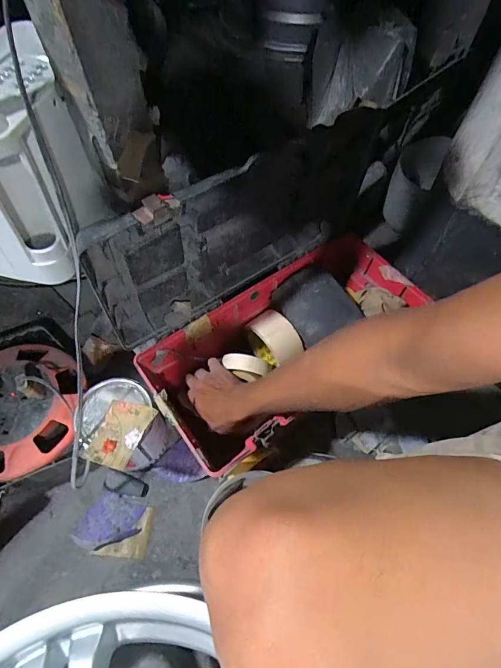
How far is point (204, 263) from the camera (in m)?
0.473
